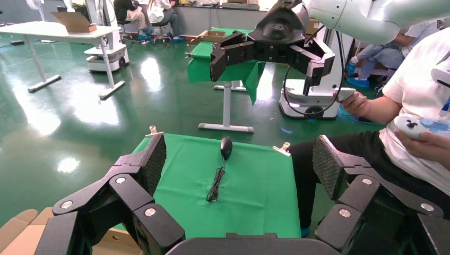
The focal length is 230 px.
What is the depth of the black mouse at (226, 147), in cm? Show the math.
Real span ≈ 8.6 cm
Edge pixels: (225, 160), (227, 136)
Span in pixels = √((227 − 225)² + (160 − 136)²) = 24 px
Distance = focal length × real span / span in pixels = 230 × 8.6 / 24 = 82.4 cm
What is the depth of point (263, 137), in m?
2.081
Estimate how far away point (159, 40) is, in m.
4.900
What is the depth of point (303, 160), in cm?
82.8
